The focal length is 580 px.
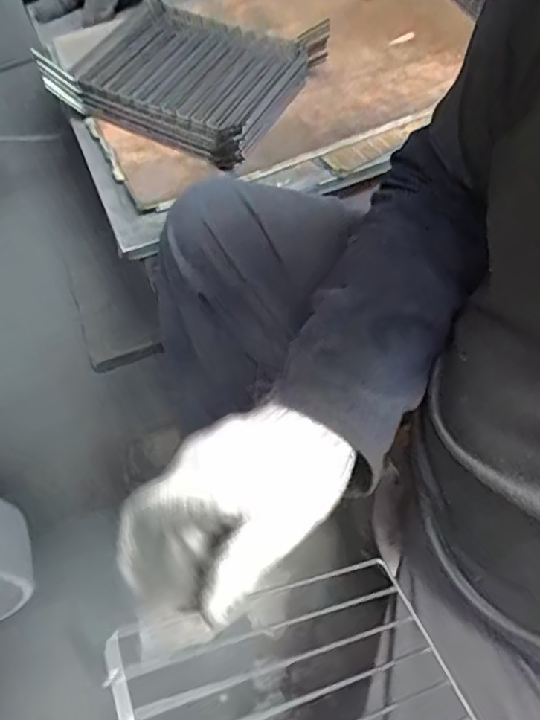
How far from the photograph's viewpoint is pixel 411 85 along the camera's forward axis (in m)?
0.781

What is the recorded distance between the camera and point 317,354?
368 millimetres

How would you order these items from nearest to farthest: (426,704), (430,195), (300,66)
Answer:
(430,195) < (426,704) < (300,66)

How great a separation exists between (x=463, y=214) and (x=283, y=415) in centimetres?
20.8

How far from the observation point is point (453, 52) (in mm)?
822

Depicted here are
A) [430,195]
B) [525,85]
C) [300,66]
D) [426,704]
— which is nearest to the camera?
[525,85]

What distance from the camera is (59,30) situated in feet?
2.869

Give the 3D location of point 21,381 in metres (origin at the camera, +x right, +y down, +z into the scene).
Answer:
(-0.584, 0.052, 1.381)

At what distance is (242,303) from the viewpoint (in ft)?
2.235

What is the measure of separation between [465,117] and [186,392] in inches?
19.23

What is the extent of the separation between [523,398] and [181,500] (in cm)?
20.0

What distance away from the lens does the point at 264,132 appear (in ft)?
2.385

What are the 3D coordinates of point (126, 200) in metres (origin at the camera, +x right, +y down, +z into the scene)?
(-0.172, -0.190, 0.695)

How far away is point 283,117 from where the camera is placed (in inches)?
28.95

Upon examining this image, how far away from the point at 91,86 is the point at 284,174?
10.26 inches

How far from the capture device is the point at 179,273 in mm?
647

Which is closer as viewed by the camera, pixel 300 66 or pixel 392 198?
pixel 392 198

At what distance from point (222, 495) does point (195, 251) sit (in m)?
0.366

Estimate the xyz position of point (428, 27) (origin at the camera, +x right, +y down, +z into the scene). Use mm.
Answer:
(236, -494, 856)

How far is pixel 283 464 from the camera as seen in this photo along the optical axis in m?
0.334

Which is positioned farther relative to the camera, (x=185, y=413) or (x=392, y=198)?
(x=185, y=413)

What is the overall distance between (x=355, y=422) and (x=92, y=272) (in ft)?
3.156

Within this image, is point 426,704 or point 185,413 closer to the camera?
point 426,704
